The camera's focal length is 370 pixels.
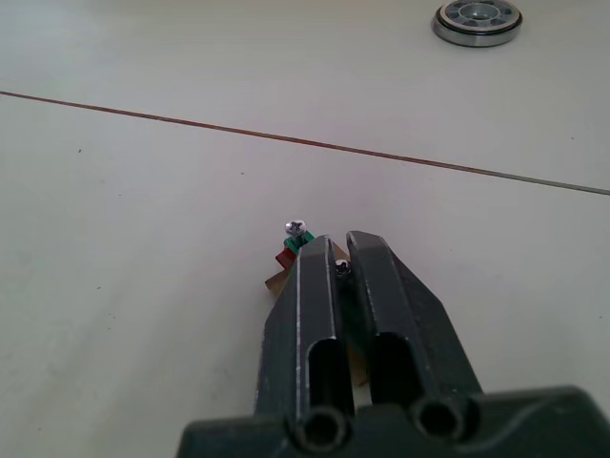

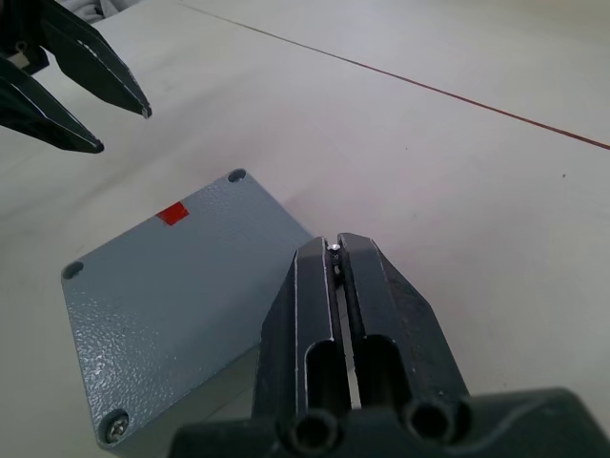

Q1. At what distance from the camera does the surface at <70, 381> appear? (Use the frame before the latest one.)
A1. Approx. 112 mm.

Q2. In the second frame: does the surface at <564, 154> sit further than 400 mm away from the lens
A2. No.

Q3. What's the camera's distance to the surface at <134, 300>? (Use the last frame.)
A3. Approx. 104 mm.

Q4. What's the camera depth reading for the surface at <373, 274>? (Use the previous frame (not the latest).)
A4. Approx. 73 mm.

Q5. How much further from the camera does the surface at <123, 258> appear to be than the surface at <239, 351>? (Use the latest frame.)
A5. Approx. 23 mm.

